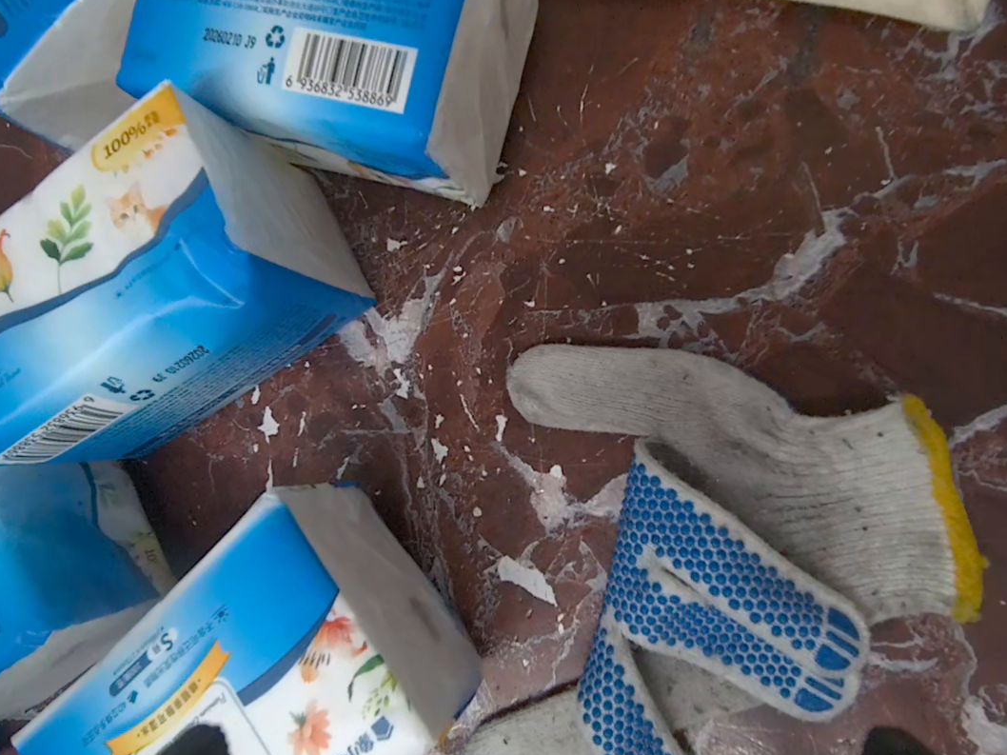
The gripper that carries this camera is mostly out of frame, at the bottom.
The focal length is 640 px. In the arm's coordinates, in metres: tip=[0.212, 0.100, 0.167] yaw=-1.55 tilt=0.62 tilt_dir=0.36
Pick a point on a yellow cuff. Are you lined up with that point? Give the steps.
Yellow cuff: at (951, 508)
Going straight down, the gripper lands at: (632, 585)
Error right in the image ≈ 0.109 m
Error up in the image ≈ 0.027 m
Image right, in the arm's axes = (cos(yaw), sin(yaw)) = (cos(-1.55), sin(-1.55)) = (0.021, -1.000)
Image up, in the arm's axes = (-sin(yaw), cos(yaw)) = (1.000, 0.021)
Move = error right × image right + error up × image up = 0.109 × (0.021, -1.000) + 0.027 × (1.000, 0.021) = (0.029, -0.108) m
Target = tip + move = (0.212, 0.100) + (0.029, -0.108) = (0.241, -0.008) m
Distance to move = √(0.029² + (-0.108)²) = 0.112 m
Lined up (within 0.02 m)? 0.112 ≥ 0.02, so no
